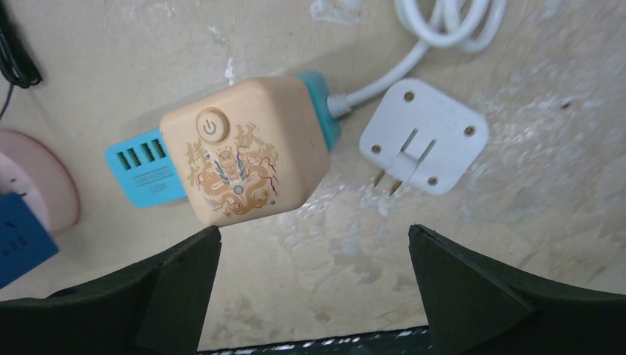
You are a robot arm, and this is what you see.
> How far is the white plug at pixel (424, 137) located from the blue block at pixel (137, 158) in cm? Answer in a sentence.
The direct distance between the white plug at pixel (424, 137) and the blue block at pixel (137, 158) works out to 19.1 cm.
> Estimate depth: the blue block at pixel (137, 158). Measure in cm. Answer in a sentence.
The blue block at pixel (137, 158) appears at a camera distance of 22.0 cm.
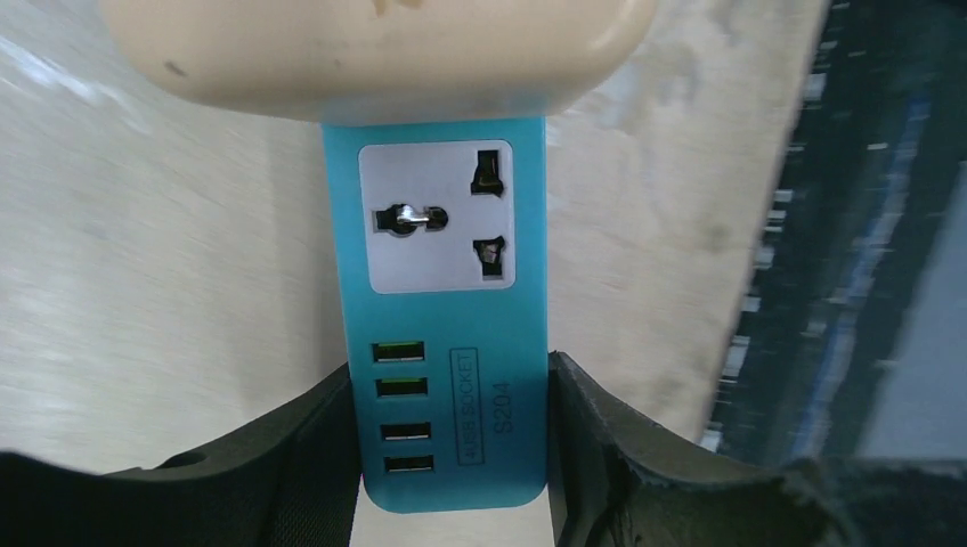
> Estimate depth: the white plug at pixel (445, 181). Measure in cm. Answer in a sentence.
The white plug at pixel (445, 181) appears at a camera distance of 10.8 cm.
